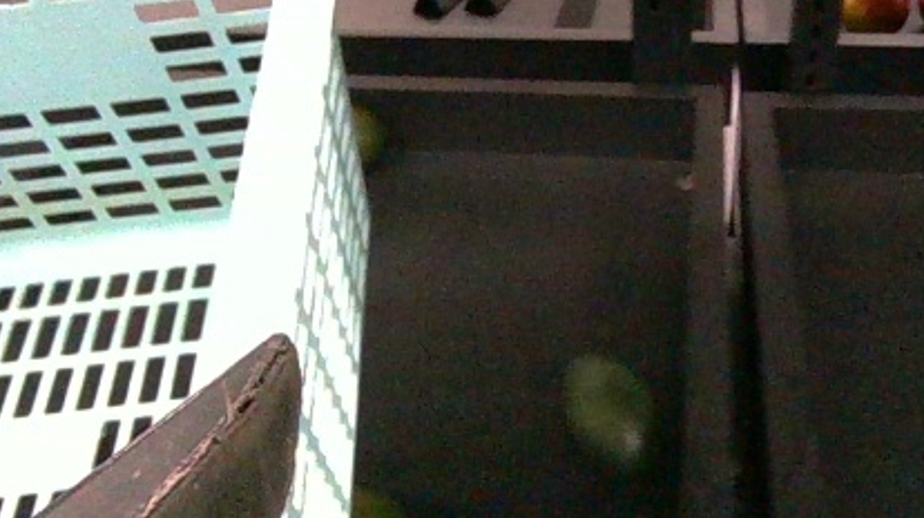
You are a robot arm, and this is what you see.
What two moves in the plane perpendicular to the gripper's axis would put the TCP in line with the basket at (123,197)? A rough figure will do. The gripper should go 9 inches to the left and 6 inches down.
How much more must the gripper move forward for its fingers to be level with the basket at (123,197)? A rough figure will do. 11 inches ahead.
